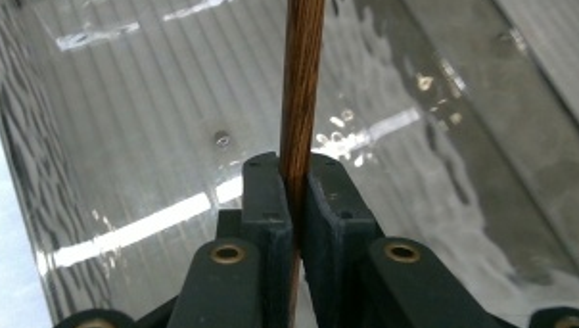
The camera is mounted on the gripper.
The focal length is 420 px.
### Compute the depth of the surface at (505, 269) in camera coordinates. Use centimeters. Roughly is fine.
17 cm

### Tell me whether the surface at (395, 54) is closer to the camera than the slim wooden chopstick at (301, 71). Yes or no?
no

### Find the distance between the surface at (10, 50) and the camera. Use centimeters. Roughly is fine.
17 cm

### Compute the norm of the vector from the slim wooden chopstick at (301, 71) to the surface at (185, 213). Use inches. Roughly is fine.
5 in

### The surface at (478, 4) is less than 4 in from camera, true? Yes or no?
no

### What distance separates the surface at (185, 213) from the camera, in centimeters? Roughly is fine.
20 cm

